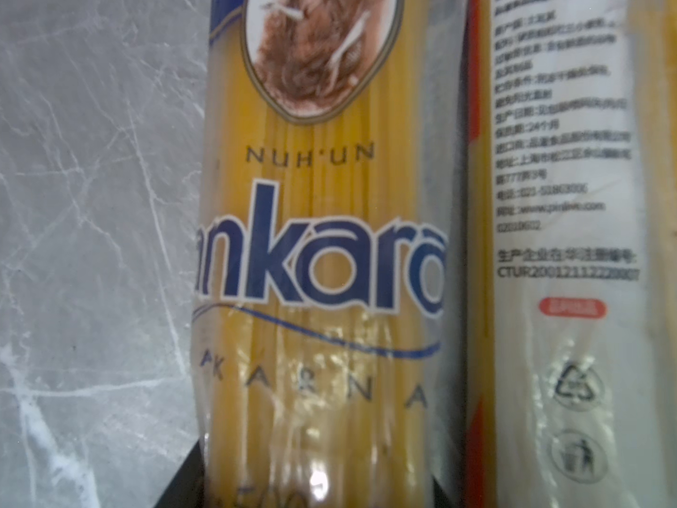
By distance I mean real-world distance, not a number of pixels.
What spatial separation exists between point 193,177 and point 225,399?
7.6 centimetres

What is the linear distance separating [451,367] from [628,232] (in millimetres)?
58

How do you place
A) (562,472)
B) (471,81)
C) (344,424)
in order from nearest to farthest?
(344,424) < (562,472) < (471,81)

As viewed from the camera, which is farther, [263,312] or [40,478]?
[40,478]

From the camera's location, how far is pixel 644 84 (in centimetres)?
9.3

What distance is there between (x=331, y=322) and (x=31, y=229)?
112 millimetres

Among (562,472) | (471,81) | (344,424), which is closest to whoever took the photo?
(344,424)

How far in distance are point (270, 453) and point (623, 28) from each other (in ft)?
0.438

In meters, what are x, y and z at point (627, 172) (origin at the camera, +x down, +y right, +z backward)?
(-0.020, 0.074, -0.089)

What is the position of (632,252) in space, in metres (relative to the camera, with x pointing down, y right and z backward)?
(0.000, 0.073, -0.087)

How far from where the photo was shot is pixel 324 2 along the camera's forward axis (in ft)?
0.232

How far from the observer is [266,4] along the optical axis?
7.2 centimetres

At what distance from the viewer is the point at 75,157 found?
0.103m

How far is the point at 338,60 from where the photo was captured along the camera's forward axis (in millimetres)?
68

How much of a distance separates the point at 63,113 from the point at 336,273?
11.7 cm

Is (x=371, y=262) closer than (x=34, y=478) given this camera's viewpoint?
Yes

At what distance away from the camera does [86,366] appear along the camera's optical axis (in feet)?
0.315

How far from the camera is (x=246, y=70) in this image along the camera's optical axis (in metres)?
0.070

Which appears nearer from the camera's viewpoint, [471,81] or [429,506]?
[429,506]

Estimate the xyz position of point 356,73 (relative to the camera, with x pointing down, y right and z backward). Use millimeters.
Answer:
(-36, 4, -68)

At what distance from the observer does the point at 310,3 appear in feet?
0.233

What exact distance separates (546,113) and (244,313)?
97 mm

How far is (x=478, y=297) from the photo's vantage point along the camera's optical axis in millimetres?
101
